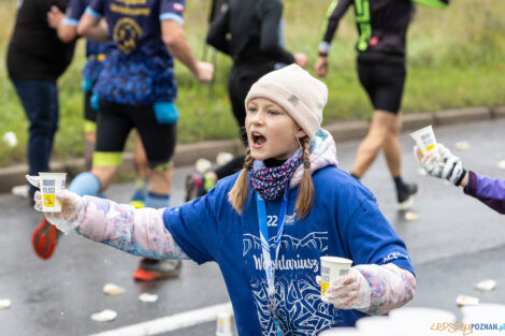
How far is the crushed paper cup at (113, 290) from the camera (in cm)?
916.7
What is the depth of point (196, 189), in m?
11.129
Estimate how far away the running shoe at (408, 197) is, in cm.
1258.4
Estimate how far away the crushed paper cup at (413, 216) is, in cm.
1207.4
